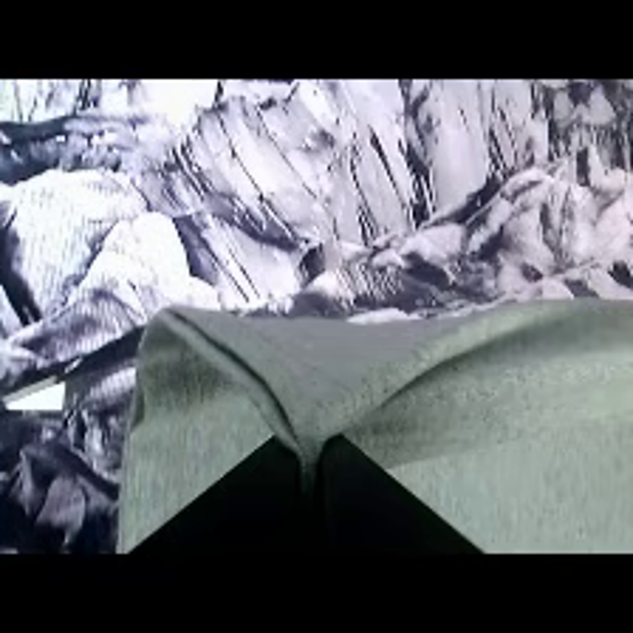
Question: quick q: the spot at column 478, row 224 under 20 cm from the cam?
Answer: No

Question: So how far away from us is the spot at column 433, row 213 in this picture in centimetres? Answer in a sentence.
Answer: The depth at the spot at column 433, row 213 is 35.4 cm.

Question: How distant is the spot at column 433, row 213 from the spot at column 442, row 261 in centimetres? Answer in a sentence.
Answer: Taking depth into account, the spot at column 442, row 261 and the spot at column 433, row 213 are 2.6 cm apart.

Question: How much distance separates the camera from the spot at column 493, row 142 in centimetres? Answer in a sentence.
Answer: From the viewpoint of this photo, the spot at column 493, row 142 is 36.4 cm away.

